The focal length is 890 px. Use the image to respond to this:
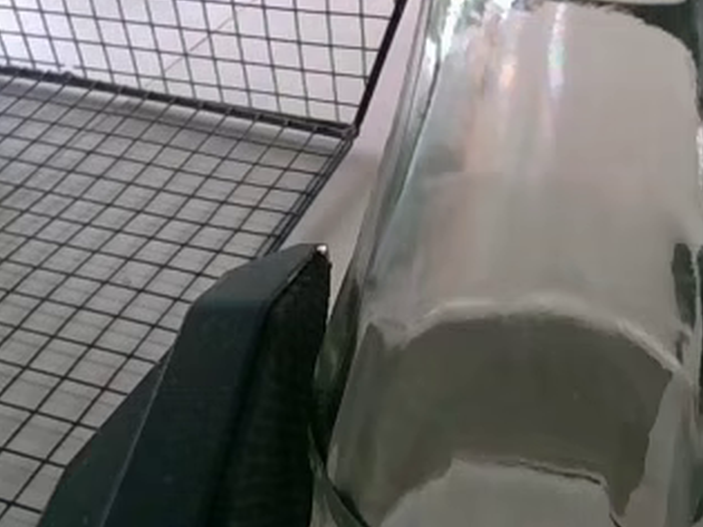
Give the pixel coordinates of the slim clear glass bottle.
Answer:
[574, 340]

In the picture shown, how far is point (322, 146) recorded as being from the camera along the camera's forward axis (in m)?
0.343

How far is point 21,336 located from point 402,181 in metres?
0.211

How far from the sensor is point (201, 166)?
1.094ft

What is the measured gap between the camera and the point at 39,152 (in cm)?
34.3

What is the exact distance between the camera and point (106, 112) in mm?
365

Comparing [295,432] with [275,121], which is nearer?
[295,432]

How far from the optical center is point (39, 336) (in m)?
0.264

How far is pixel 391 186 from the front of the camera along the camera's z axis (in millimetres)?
80

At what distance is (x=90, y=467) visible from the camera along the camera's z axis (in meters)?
0.070

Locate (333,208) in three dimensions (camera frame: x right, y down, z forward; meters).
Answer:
(-0.006, -0.019, 0.312)

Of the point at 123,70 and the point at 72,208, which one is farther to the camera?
the point at 123,70

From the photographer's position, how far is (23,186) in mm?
326

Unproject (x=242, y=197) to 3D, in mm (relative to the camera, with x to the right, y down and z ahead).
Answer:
(-38, -24, 317)

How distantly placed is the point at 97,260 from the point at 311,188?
7.6 cm

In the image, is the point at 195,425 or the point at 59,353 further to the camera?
the point at 59,353

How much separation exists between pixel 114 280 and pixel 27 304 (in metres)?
0.025
